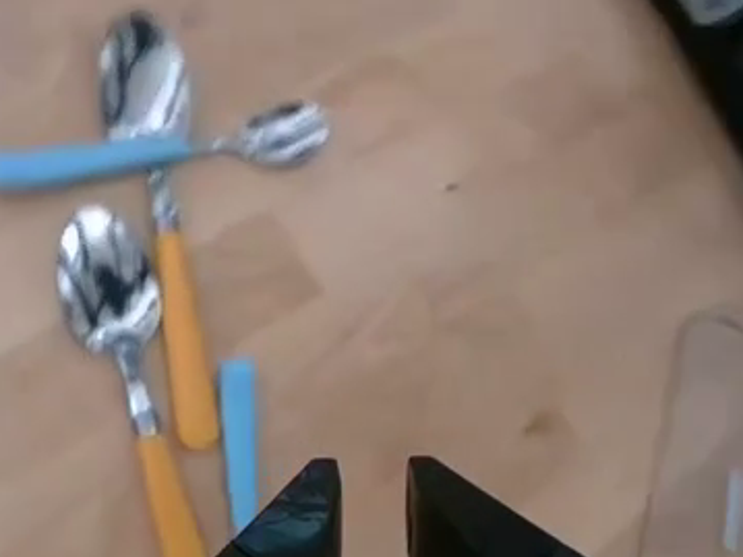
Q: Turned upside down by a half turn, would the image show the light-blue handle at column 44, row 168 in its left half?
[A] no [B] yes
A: [A]
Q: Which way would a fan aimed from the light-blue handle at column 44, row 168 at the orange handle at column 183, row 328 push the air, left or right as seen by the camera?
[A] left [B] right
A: [B]
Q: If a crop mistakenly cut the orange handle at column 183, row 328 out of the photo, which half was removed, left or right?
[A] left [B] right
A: [A]
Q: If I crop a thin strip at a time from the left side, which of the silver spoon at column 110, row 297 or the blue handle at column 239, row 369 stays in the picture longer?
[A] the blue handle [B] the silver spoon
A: [A]
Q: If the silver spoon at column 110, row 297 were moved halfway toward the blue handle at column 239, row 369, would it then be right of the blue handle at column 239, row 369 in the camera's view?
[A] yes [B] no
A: [B]
